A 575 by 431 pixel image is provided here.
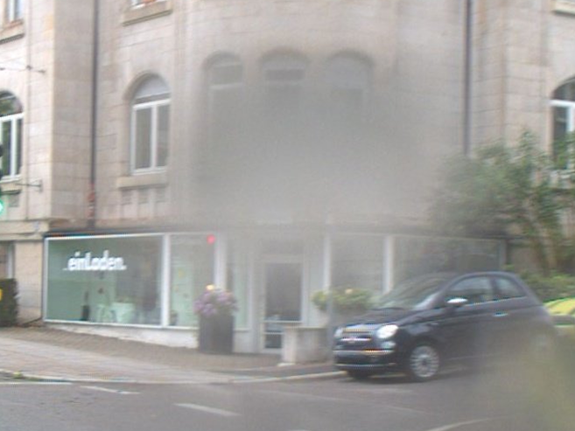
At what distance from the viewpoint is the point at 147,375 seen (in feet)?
72.5

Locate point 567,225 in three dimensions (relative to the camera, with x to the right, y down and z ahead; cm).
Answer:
(584, 20, 3043)

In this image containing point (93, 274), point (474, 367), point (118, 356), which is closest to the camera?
point (474, 367)

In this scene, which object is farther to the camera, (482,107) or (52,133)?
(52,133)

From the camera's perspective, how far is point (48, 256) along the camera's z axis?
31.9 meters

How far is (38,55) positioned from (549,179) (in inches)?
478

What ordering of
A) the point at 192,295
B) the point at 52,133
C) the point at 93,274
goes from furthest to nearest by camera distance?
the point at 52,133 > the point at 93,274 > the point at 192,295

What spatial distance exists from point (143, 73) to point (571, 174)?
9.64m

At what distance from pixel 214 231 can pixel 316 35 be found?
4218 mm

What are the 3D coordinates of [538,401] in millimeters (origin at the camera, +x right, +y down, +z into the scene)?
(3135, 2233, 18071)

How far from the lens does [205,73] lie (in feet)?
95.1

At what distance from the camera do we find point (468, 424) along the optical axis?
52.5 feet

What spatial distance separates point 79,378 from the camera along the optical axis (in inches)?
858

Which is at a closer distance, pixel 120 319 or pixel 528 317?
pixel 528 317

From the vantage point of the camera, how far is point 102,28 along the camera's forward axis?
3303 cm

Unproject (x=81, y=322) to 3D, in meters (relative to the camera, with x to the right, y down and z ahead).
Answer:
(-4.76, 2.35, 32.40)

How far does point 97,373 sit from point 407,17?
1094cm

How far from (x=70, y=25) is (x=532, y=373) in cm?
1556

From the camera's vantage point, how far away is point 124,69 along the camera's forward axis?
105 feet

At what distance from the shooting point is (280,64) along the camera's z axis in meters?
28.4

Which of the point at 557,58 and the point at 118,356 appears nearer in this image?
the point at 118,356

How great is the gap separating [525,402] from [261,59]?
12.1 metres

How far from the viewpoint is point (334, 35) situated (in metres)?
28.2
